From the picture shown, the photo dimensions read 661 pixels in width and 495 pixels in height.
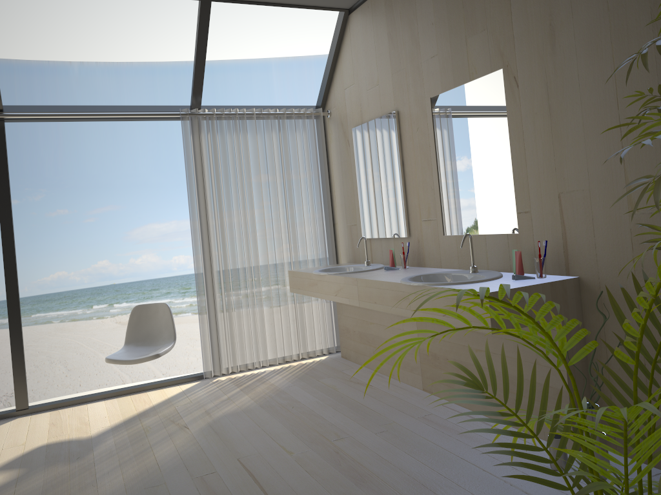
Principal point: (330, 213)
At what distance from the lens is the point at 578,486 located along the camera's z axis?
124cm

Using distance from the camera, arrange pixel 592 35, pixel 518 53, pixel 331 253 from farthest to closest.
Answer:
pixel 331 253 > pixel 518 53 > pixel 592 35

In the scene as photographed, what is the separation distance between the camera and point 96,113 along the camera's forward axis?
4111 mm

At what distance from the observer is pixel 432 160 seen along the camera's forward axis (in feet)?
11.8

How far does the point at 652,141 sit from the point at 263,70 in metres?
13.4

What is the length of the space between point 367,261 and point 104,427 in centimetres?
203

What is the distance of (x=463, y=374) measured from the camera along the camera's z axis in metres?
3.26

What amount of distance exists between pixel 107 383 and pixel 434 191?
12405 millimetres

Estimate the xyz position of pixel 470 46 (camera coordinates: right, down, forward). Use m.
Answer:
(0.78, -0.93, 3.18)

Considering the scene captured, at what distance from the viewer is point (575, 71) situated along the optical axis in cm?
255

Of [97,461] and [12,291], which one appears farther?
[12,291]

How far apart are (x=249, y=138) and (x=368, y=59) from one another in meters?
1.15

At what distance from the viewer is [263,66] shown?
14.8 meters

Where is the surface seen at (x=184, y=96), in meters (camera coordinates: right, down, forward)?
(-3.68, -2.96, 14.45)

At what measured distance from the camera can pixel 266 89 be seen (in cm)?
1484

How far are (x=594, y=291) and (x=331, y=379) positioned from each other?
2134mm

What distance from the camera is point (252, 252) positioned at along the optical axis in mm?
4595

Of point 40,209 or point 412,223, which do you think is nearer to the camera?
point 412,223

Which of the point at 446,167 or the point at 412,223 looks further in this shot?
the point at 412,223

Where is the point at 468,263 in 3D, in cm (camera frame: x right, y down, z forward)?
(81, 30, 334)

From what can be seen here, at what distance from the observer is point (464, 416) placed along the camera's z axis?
123 inches

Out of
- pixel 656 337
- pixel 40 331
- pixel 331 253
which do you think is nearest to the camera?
pixel 656 337

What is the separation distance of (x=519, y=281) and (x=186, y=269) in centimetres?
1253
